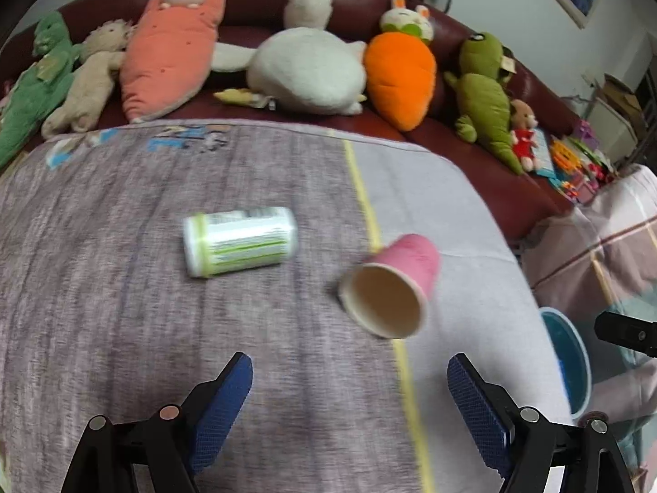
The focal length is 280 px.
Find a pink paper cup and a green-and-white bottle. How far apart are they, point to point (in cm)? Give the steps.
Pink paper cup: at (392, 284), depth ≈ 20.7 cm
Green-and-white bottle: at (238, 248), depth ≈ 20.4 cm
Gap in the image plane ≈ 12.2 cm
Depth gap = 20.7 − 20.4 = 0.3 cm
Distance = √(gap in the image plane² + depth gap²) = √(12.2² + 0.3²) = 12.2 cm
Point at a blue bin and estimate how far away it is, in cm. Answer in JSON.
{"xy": [568, 361], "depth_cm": 46.4}
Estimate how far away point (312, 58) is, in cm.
40.9
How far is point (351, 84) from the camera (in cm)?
47.7
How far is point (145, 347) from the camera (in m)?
0.172
